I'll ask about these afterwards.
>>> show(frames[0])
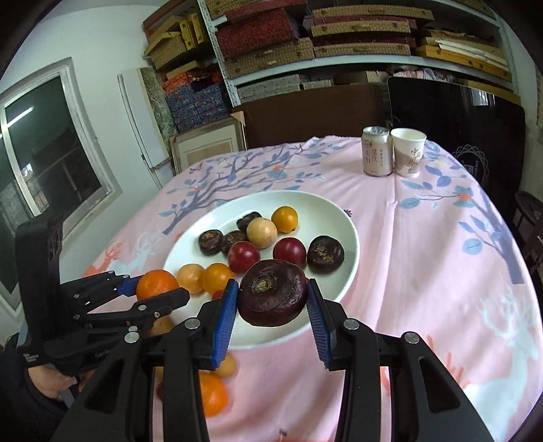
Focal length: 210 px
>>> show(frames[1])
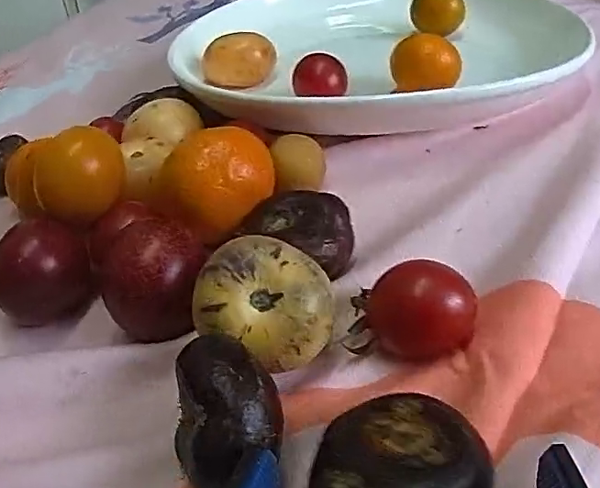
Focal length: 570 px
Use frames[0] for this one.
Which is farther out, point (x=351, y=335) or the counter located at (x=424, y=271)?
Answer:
the counter located at (x=424, y=271)
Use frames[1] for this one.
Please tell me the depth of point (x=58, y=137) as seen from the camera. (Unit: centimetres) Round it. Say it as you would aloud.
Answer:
twenty-one centimetres
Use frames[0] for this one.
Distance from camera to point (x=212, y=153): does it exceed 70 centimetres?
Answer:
yes
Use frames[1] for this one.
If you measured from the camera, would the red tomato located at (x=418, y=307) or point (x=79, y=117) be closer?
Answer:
the red tomato located at (x=418, y=307)
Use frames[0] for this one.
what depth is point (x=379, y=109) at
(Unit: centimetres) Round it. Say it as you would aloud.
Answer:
eighty-six centimetres
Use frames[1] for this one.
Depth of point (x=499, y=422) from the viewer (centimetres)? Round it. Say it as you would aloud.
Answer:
fourteen centimetres
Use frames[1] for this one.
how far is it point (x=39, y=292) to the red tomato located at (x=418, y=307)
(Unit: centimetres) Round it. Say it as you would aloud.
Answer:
fourteen centimetres
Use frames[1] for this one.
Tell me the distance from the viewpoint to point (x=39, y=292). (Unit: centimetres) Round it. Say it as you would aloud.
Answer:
twenty centimetres
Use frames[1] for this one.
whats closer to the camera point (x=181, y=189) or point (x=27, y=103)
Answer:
point (x=181, y=189)
